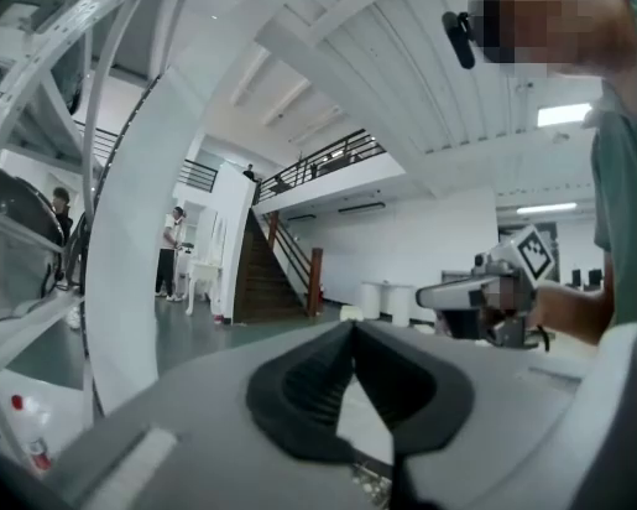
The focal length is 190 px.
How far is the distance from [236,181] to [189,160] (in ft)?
11.74

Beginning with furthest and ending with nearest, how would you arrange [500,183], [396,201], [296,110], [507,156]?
1. [296,110]
2. [396,201]
3. [500,183]
4. [507,156]

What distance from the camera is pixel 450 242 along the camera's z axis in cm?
295.3

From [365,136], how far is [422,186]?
1.58 m

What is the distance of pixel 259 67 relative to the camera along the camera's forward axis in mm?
3709

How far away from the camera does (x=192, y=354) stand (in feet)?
5.08

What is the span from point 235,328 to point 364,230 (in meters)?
3.38

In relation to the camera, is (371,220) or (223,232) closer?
(223,232)

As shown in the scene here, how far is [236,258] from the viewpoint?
2.62 metres

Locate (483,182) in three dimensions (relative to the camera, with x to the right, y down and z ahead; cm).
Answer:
(303.9, -129.1, 249.4)

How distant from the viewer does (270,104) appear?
5244 mm

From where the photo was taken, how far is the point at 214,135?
539.9cm

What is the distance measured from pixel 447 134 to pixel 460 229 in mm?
1898

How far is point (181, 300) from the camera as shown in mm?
3068

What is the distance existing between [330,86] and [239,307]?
286.7 cm

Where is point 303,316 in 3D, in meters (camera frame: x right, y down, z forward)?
(-0.289, 1.153, 3.488)

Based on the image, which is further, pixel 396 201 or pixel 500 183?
pixel 396 201

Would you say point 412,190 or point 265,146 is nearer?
point 412,190

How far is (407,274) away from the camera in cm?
351.8

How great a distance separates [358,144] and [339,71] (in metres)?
2.90

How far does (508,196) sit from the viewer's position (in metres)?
2.68

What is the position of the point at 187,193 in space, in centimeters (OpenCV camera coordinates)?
(-417.1, -179.2, 515.2)

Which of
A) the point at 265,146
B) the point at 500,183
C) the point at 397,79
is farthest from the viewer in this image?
the point at 265,146
